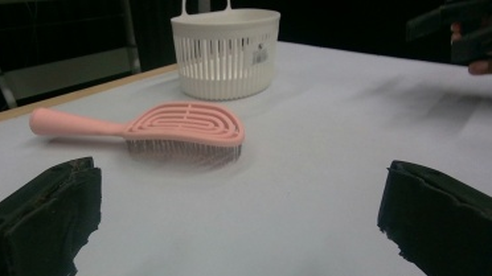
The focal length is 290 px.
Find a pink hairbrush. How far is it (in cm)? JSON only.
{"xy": [193, 130], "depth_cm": 26.3}
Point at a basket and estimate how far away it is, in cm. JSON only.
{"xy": [226, 38], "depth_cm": 35.4}
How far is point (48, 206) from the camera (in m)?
0.066
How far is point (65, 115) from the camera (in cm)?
30.6
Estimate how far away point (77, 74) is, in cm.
173.9
